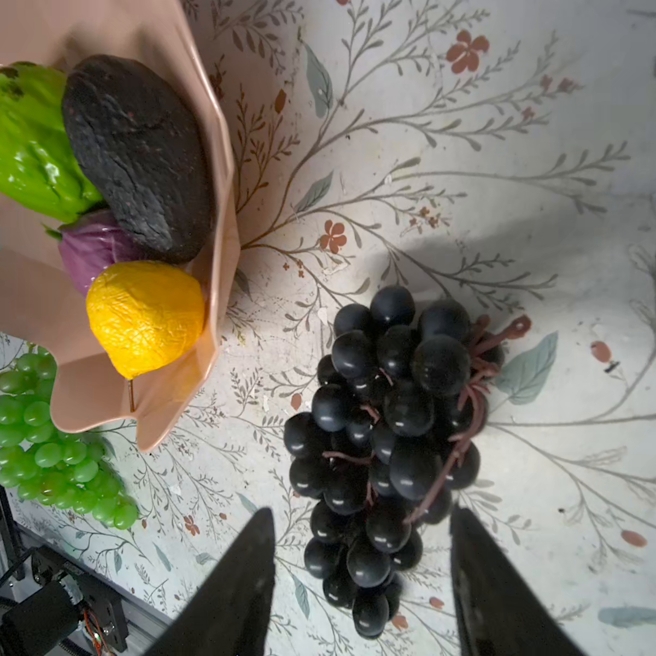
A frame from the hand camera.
**If you crop this photo a little at a time from the bottom edge, which of the yellow fruit seen at column 145, row 304 or the dark avocado gets cut off first?**
the yellow fruit

**If the arm swaps the places of the bumpy lime-green fruit seen at column 13, row 138 and the dark avocado, which way does the bumpy lime-green fruit seen at column 13, row 138 travel in the image, right or left?**
right

**If the bumpy lime-green fruit seen at column 13, row 138 were moved slightly leftward in the frame, would it get farther from the yellow fruit seen at column 145, row 304 in the image?**
yes

**To come at the yellow fruit seen at column 145, row 304 from its side facing the gripper, should you approach it from its right or left, in the camera's view?**
right

